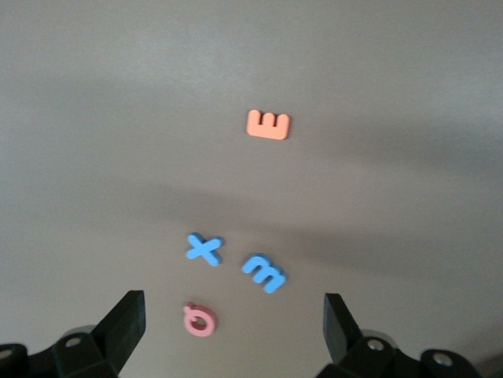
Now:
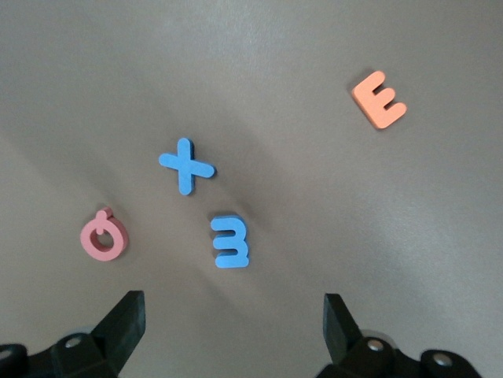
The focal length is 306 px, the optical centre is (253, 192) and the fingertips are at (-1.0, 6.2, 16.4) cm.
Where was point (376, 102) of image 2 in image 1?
[266, 127]
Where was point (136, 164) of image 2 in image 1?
[180, 268]
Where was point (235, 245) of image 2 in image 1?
[268, 272]
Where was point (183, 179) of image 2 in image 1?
[208, 258]
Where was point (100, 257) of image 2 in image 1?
[205, 334]
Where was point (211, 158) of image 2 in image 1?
[213, 233]
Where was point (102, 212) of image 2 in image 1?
[186, 307]
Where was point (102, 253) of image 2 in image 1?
[204, 331]
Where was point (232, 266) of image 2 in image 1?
[277, 287]
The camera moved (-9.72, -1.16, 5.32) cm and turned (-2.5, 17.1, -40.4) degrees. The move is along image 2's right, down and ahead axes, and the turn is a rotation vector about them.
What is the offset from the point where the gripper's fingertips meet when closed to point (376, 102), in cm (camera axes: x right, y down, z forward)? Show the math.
Same point in image 1: (266, 127)
Lens distortion: small
Corrected for the turn = (266, 127) rotated by (2.5, -17.1, 40.4) degrees = (226, 106)
Disparity in x = 226 − 376 = -150 px
Pixels from centre = 226 − 253 = -27 px
Depth = (focal length × move right − pixels from centre × move ahead) ÷ disparity = (306 × (-9.72) − (-27) × 5.32) ÷ (-150) = (-2974.32 − (-143.64)) ÷ (-150) = -2830.68 ÷ (-150) = 18.9 cm
Right of the camera = (x − centre x) × depth ÷ focal length = (376 − 253) × 18.9 ÷ 306 = 7.6 cm
Down from the camera = (y − centre y) × depth ÷ focal length = (102 − 192) × 18.9 ÷ 306 = -5.6 cm
Offset = (right, down, depth) − fingertips = (7.6, -5.6, 18.9) − (-1.0, 6.2, 16.4) = (8.6, -11.8, 2.5) cm
Between the fingers? no
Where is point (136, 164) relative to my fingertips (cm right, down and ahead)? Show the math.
Same point in image 1: (180, 268)
Lens distortion: small
Corrected for the turn = (180, 268) rotated by (2.5, -17.1, 40.4) degrees = (47, 157)
Disparity in x = 47 − 136 = -89 px
Pixels from centre = 47 − 253 = -206 px
Depth = (focal length × move right − pixels from centre × move ahead) ÷ disparity = (306 × (-9.72) − (-206) × 5.32) ÷ (-89) = (-2974.32 − (-1095.92)) ÷ (-89) = -1878.4 ÷ (-89) = 21.1 cm
Right of the camera = (x − centre x) × depth ÷ focal length = (136 − 253) × 21.1 ÷ 306 = -8.1 cm
Down from the camera = (y − centre y) × depth ÷ focal length = (164 − 192) × 21.1 ÷ 306 = -1.9 cm
Offset = (right, down, depth) − fingertips = (-8.1, -1.9, 21.1) − (-1.0, 6.2, 16.4) = (-7.1, -8.1, 4.7) cm
Between the fingers? no
